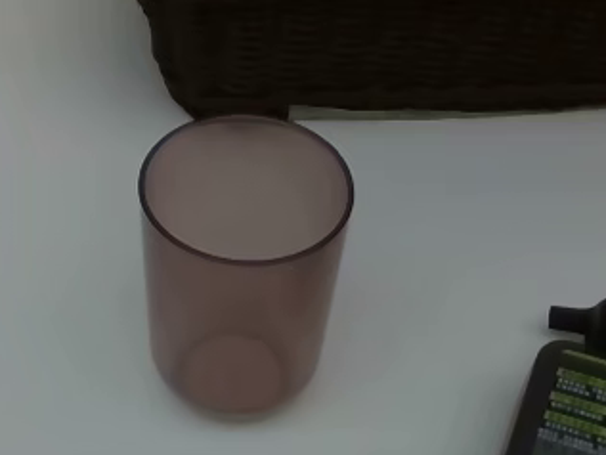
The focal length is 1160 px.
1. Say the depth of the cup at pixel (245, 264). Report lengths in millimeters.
352
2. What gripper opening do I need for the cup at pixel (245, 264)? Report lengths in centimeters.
6
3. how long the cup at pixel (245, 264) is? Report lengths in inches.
4
